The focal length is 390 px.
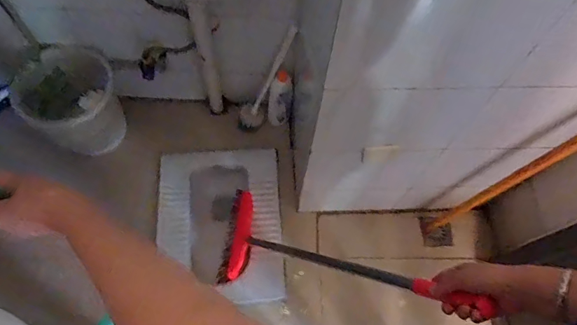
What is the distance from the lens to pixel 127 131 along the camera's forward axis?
55.36 inches

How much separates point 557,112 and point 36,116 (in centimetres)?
139.5

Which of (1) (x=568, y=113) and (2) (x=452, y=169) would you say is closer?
(1) (x=568, y=113)

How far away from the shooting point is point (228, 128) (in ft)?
5.02

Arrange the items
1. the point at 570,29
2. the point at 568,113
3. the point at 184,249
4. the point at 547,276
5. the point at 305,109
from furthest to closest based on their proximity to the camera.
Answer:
the point at 305,109 → the point at 184,249 → the point at 568,113 → the point at 570,29 → the point at 547,276

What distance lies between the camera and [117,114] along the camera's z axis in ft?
4.56

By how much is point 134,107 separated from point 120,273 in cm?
57.6

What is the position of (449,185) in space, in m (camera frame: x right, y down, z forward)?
(0.491, 0.070, 1.194)

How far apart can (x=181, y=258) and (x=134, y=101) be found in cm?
58.7

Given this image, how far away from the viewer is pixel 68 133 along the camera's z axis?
4.222ft

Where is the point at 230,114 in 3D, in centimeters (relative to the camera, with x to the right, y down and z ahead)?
(-22.2, -18.3, 151.8)

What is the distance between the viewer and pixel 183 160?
4.435 ft

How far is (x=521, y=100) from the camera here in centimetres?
79.1

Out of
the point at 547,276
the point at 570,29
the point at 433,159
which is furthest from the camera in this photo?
the point at 433,159

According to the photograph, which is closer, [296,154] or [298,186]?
[298,186]

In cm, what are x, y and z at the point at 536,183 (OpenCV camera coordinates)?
(64.8, 5.6, 102.4)

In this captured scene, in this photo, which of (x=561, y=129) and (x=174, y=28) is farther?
(x=174, y=28)

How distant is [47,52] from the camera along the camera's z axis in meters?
1.24

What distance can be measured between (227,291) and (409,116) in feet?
2.46

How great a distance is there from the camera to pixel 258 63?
1.28 m

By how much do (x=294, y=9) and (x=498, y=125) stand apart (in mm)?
594

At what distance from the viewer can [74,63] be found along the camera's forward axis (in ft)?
4.19
